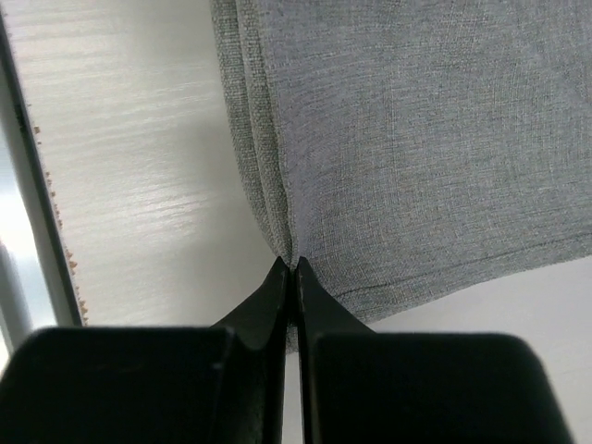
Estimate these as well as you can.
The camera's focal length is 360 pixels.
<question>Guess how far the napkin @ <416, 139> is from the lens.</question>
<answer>16.1 centimeters</answer>
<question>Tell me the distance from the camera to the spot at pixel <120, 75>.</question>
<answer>13.6 centimeters</answer>
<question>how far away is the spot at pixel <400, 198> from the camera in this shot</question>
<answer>16.2 centimeters</answer>
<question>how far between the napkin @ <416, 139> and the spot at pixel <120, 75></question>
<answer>12.4 centimeters</answer>
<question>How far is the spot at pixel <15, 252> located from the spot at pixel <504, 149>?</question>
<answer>21.2 centimeters</answer>
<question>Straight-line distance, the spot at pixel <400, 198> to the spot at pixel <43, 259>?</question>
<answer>14.7 centimeters</answer>
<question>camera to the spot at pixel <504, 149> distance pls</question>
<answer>17.0 centimeters</answer>
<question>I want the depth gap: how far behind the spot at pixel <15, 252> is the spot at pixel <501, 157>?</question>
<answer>3.6 centimeters</answer>
